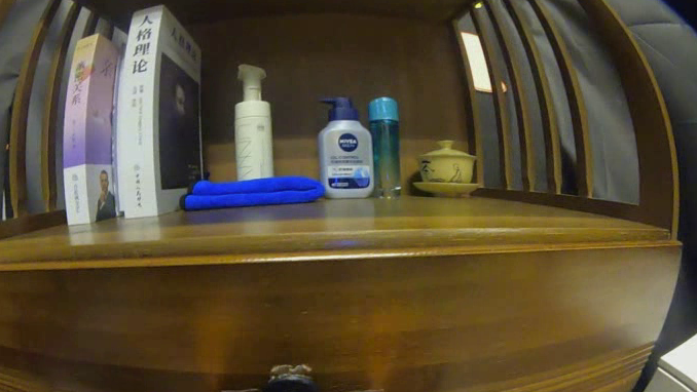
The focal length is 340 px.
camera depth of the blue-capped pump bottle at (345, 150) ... 38.1cm
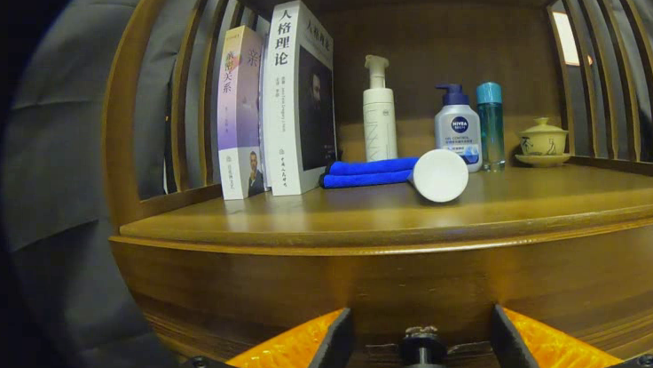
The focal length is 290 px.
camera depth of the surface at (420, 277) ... 13.0cm
